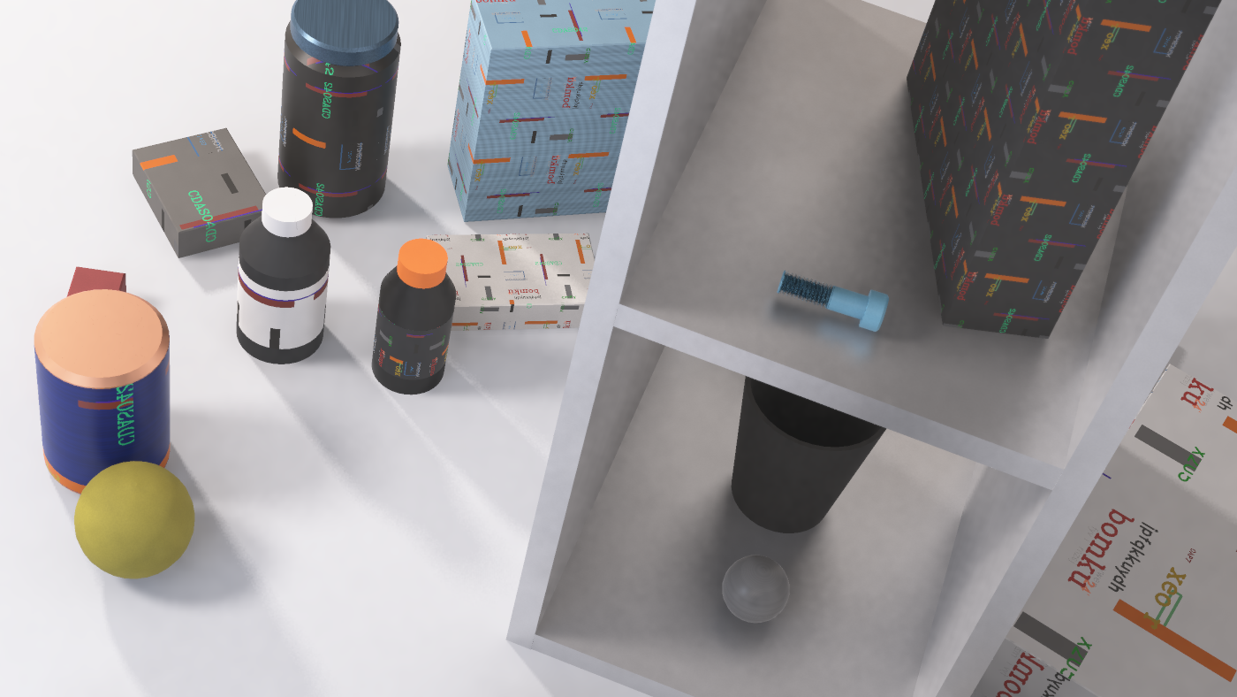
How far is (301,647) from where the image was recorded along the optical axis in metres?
1.081

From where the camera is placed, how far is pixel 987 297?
898 mm

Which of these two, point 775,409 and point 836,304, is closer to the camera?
point 836,304

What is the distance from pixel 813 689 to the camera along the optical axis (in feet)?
3.621

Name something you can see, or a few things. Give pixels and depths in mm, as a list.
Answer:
- can (102,385): 1046 mm
- box (518,279): 1266 mm

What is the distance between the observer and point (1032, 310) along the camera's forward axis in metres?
0.905

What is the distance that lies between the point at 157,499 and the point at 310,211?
0.203m

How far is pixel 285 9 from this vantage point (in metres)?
1.447

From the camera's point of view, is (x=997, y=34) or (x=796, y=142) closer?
(x=997, y=34)

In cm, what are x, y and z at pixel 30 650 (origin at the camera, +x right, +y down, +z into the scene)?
(-32.6, 16.7, 105.1)

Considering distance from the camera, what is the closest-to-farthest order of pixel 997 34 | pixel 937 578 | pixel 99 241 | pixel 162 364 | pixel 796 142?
pixel 997 34 < pixel 796 142 < pixel 162 364 < pixel 937 578 < pixel 99 241

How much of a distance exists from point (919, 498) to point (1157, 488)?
0.149 metres

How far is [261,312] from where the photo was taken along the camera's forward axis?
118.2cm

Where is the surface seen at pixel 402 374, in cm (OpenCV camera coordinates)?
(-13.7, 1.7, 120.3)

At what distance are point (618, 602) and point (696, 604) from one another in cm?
4.7

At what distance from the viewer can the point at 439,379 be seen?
1.225 m

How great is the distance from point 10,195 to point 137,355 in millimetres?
275

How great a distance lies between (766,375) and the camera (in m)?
0.887
